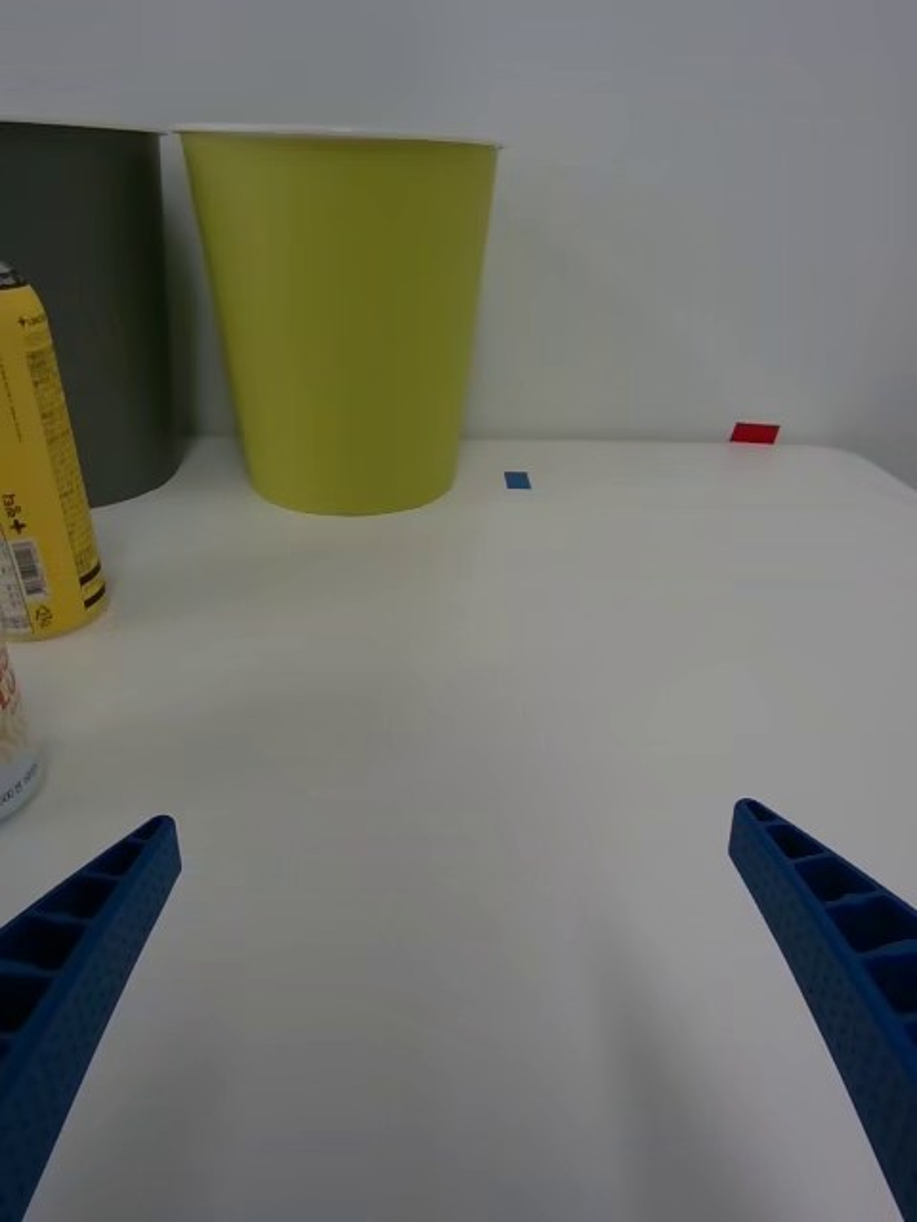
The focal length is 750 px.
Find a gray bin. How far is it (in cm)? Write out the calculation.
Pixel: (86, 222)
Edge pixels: (74, 126), (100, 505)
Size in pixels = √((100 − 74)² + (505 − 126)²) = 380 px
True size ≈ 22.6 cm
Distance = focal length × true size / size in pixels = 750 × 22.6 / 380 = 44.6 cm
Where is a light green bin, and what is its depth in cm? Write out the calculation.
Pixel: (344, 302)
Edge pixels: (313, 510), (338, 135)
Size in pixels = √((338 − 313)² + (510 − 135)²) = 376 px
True size ≈ 22.6 cm
Distance = focal length × true size / size in pixels = 750 × 22.6 / 376 = 45.1 cm
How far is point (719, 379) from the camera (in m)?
0.672
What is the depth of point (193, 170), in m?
0.433
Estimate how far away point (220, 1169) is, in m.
0.185
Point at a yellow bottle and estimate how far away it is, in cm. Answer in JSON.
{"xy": [48, 562], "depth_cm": 35.9}
